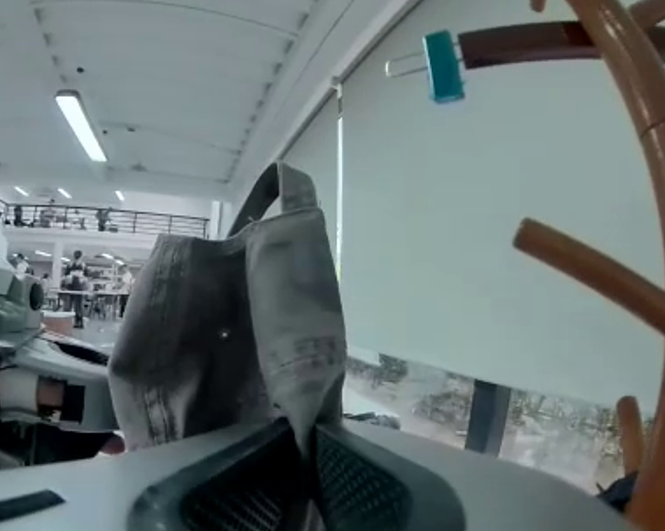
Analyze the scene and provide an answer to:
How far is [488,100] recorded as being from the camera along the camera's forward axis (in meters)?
0.75

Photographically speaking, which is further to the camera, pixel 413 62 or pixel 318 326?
pixel 413 62

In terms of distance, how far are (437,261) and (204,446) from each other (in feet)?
3.12

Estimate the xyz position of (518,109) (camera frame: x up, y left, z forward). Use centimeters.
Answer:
(46.8, -56.0, 66.3)

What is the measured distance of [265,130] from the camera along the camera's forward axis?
231.7 centimetres

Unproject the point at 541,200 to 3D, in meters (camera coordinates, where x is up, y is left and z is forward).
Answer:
(0.179, -0.562, 0.623)

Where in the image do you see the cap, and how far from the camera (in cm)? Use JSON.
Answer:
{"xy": [234, 321], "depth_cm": 11.5}

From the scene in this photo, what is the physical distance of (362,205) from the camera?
133.0 cm

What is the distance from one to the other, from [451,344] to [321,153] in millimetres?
1461

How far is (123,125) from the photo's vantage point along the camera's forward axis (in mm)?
2087

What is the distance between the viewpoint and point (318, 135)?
1.83 meters

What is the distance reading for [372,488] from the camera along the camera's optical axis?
0.206 feet

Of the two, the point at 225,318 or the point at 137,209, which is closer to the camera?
the point at 225,318

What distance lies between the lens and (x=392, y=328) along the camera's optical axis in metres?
1.09

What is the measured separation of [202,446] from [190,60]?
2425 millimetres

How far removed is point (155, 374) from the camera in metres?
0.10

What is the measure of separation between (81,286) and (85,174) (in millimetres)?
2165

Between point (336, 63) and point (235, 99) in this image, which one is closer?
point (336, 63)
